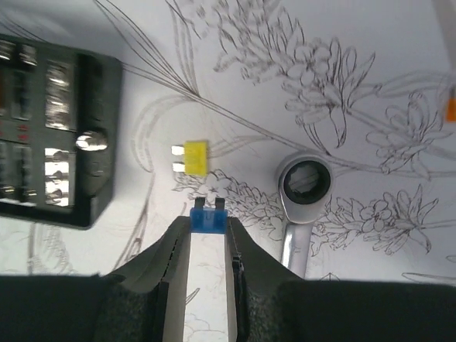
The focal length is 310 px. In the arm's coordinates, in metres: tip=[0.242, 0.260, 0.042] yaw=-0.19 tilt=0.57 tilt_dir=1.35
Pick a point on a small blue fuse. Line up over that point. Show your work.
Small blue fuse: pixel (208, 219)
Spot straight below the gripper: (199, 224)
Offset right in the image ≈ 0.004 m
Offset up in the image ≈ 0.004 m
Image right, in the arm's axes = (cos(yaw), sin(yaw)) = (cos(-0.19), sin(-0.19)) = (0.982, -0.189)
Image up, in the arm's axes = (-sin(yaw), cos(yaw)) = (0.189, 0.982)
Move = offset right × image right + offset up × image up = 0.004 × (0.982, -0.189) + 0.004 × (0.189, 0.982) = (0.005, 0.003) m
New position = tip + move = (0.242, 0.260) + (0.005, 0.003) = (0.247, 0.263) m
Distance to move = √(0.005² + 0.003²) = 0.006 m
Lined up before the move (within 0.02 m)? 0.006 < 0.02, so yes
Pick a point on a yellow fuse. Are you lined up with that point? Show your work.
Yellow fuse: pixel (193, 157)
Spot straight below the gripper: (199, 224)
Offset right in the image ≈ -0.004 m
Offset up in the image ≈ 0.026 m
Image right, in the arm's axes = (cos(yaw), sin(yaw)) = (cos(-0.19), sin(-0.19)) = (0.982, -0.189)
Image up, in the arm's axes = (-sin(yaw), cos(yaw)) = (0.189, 0.982)
Move = offset right × image right + offset up × image up = -0.004 × (0.982, -0.189) + 0.026 × (0.189, 0.982) = (0.001, 0.026) m
New position = tip + move = (0.242, 0.260) + (0.001, 0.026) = (0.243, 0.286) m
Distance to move = √(0.001² + 0.026²) = 0.026 m
Lined up (within 0.02 m)? 0.026 ≥ 0.02, so no
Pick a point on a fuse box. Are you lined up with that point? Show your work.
Fuse box: pixel (31, 128)
Spot straight below the gripper: (199, 224)
Offset right in the image ≈ -0.079 m
Offset up in the image ≈ 0.046 m
Image right, in the arm's axes = (cos(yaw), sin(yaw)) = (cos(-0.19), sin(-0.19)) = (0.982, -0.189)
Image up, in the arm's axes = (-sin(yaw), cos(yaw)) = (0.189, 0.982)
Move = offset right × image right + offset up × image up = -0.079 × (0.982, -0.189) + 0.046 × (0.189, 0.982) = (-0.069, 0.060) m
New position = tip + move = (0.242, 0.260) + (-0.069, 0.060) = (0.173, 0.320) m
Distance to move = √((-0.069)² + 0.060²) = 0.091 m
Lined up (within 0.02 m)? 0.091 ≥ 0.02, so no
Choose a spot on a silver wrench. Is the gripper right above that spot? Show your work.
Silver wrench: pixel (306, 182)
Spot straight below the gripper: (199, 224)
Offset right in the image ≈ 0.062 m
Offset up in the image ≈ 0.011 m
Image right, in the arm's axes = (cos(yaw), sin(yaw)) = (cos(-0.19), sin(-0.19)) = (0.982, -0.189)
Image up, in the arm's axes = (-sin(yaw), cos(yaw)) = (0.189, 0.982)
Move = offset right × image right + offset up × image up = 0.062 × (0.982, -0.189) + 0.011 × (0.189, 0.982) = (0.063, -0.001) m
New position = tip + move = (0.242, 0.260) + (0.063, -0.001) = (0.305, 0.259) m
Distance to move = √(0.063² + (-0.001)²) = 0.063 m
Lined up (within 0.02 m)? 0.063 ≥ 0.02, so no
